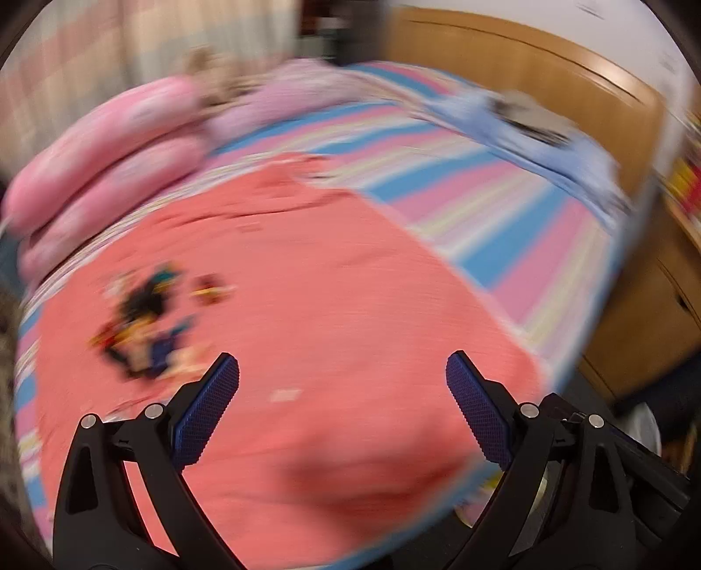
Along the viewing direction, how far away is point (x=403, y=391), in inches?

10.3

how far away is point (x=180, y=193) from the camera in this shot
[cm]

56.2

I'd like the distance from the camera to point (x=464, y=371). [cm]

9.5

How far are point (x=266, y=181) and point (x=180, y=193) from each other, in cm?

25.5

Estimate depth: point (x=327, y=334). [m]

0.320

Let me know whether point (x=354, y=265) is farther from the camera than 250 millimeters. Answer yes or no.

Yes.

